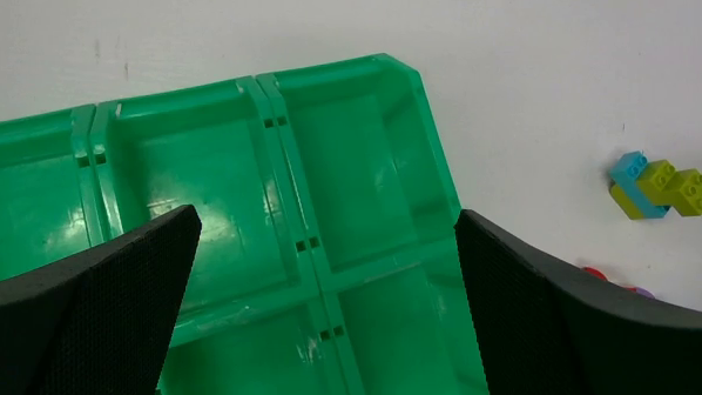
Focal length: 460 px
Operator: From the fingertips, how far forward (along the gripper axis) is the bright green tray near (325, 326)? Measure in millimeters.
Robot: 32 mm.
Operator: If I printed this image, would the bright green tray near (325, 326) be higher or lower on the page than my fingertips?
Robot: Lower.
